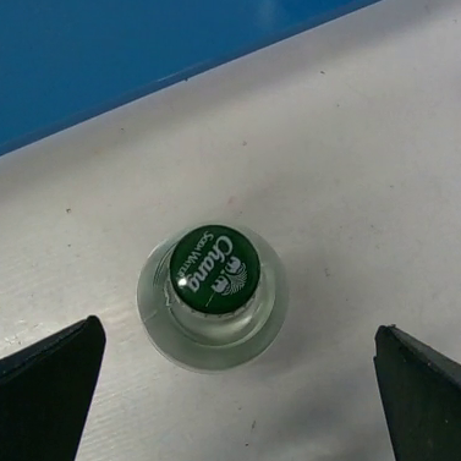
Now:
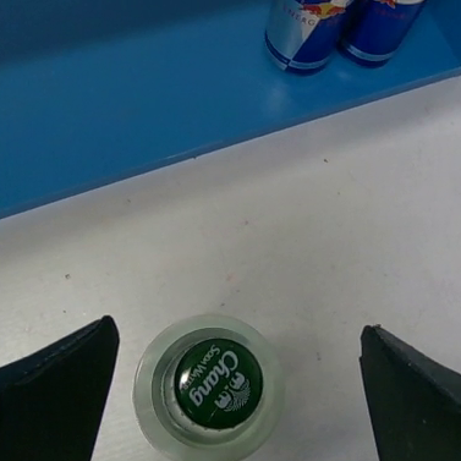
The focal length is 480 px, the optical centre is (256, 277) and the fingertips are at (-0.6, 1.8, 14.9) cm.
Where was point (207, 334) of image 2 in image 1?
[201, 226]
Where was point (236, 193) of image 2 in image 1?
[232, 114]
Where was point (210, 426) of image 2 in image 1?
[210, 311]
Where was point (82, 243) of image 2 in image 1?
[80, 177]
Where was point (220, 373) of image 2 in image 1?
[215, 258]
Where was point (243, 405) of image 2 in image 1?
[241, 288]
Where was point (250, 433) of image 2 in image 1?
[255, 332]
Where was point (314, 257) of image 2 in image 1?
[317, 173]
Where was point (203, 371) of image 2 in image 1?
[198, 257]
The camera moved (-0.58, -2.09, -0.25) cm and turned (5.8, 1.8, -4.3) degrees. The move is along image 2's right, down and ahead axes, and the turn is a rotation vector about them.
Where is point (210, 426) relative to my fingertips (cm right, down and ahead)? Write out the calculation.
In image 1: (210, 311)
Lens distortion: small
With the camera's turn undone = (210, 311) rotated by (-5.8, -1.8, 4.3) degrees = (190, 356)
Shift in y = 356 - 426 = -70 px
Pixels from centre = 356 - 277 = 79 px
Depth = (focal length · move down - pixels from centre · move ahead) / shift = (480 · (-2.09) - 79 · (-0.25)) / (-70) = (-1003.2 - (-19.75)) / (-70) = -983.45 / (-70) = 14.0 cm
Right of the camera = (x - centre x) · depth / focal length = (210 - 256) · 14.0 / 480 = -1.3 cm
Down from the camera = (y - centre y) · depth / focal length = (426 - 277) · 14.0 / 480 = 4.3 cm
Offset = (right, down, depth) - fingertips = (-1.3, 4.3, 14.0) - (-0.6, 1.8, 14.9) = (-0.7, 2.5, -0.9) cm
Would closing now pinch that exact spot? maybe
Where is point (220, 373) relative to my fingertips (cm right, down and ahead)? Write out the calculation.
In image 1: (215, 258)
Lens distortion: small
With the camera's turn undone = (215, 258) rotated by (-5.8, -1.8, 4.3) degrees = (199, 303)
Shift in y = 303 - 373 = -70 px
Pixels from centre = 303 - 277 = 26 px
Depth = (focal length · move down - pixels from centre · move ahead) / shift = (480 · (-2.09) - 26 · (-0.25)) / (-70) = (-1003.2 - (-6.5)) / (-70) = -996.7 / (-70) = 14.2 cm
Right of the camera = (x - centre x) · depth / focal length = (220 - 256) · 14.2 / 480 = -1.1 cm
Down from the camera = (y - centre y) · depth / focal length = (373 - 277) · 14.2 / 480 = 2.8 cm
Offset = (right, down, depth) - fingertips = (-1.1, 2.8, 14.2) - (-0.6, 1.8, 14.9) = (-0.5, 1.0, -0.7) cm
Would closing now pinch that exact spot? yes
